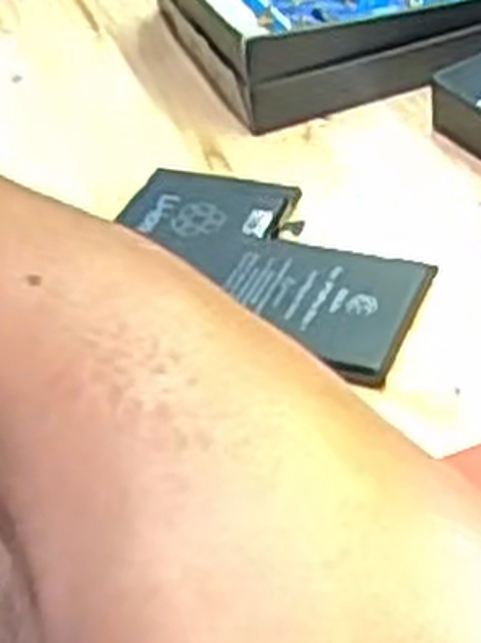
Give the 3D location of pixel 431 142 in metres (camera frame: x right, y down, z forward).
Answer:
(0.055, -0.052, 0.348)

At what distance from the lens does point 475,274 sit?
0.30 metres

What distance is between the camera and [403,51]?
358 mm

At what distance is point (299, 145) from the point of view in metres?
0.36

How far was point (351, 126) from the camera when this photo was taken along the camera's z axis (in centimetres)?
36.9

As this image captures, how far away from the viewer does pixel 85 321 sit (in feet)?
0.44

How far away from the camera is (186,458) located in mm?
123

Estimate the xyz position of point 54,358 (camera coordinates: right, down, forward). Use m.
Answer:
(-0.020, 0.004, 0.132)

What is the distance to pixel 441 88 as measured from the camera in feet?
1.12

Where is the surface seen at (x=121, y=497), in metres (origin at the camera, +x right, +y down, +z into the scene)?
(-0.012, 0.018, 0.123)

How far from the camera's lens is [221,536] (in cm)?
11.9

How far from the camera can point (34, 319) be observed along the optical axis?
13.6cm
